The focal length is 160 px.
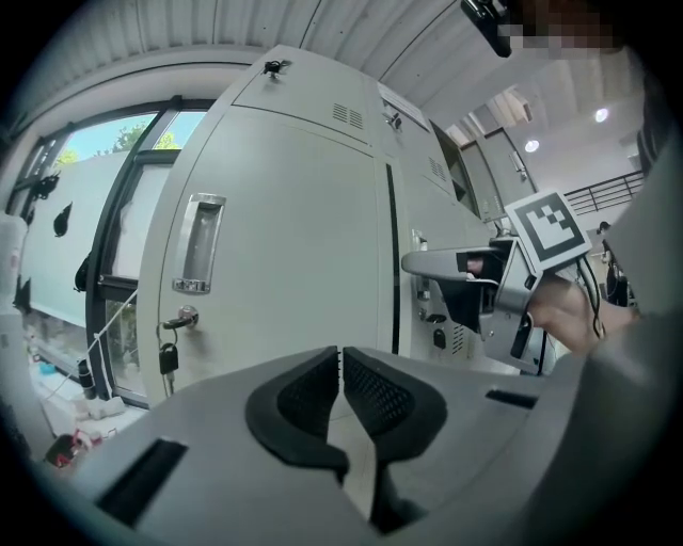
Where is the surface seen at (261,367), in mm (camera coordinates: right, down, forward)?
(-41, 53, 73)

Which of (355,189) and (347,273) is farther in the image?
(355,189)

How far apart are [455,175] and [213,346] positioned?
1039 millimetres

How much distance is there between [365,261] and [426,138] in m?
0.508

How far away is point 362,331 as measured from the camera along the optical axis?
20.5cm

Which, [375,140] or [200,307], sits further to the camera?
[375,140]

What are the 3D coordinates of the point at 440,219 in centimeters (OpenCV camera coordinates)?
(23.4, -11.5, 32.8)

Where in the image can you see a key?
[170, 357]

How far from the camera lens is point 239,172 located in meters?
0.161

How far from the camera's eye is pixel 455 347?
0.297 meters

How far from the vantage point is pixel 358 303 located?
20.7cm

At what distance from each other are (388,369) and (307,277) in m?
0.133

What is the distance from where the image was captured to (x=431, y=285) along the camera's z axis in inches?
10.57

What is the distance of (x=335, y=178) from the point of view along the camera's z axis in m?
0.218

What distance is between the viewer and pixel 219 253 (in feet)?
0.477

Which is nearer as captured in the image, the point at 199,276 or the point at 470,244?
the point at 199,276

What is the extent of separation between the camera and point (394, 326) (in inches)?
8.99

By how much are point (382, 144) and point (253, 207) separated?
0.293 meters
